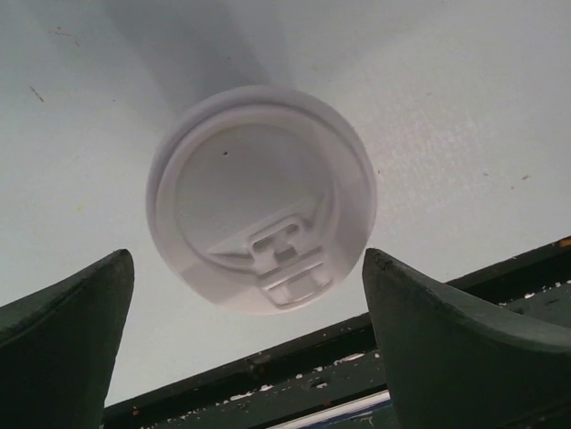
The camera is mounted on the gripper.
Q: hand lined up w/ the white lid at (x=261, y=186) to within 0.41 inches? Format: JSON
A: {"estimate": false}
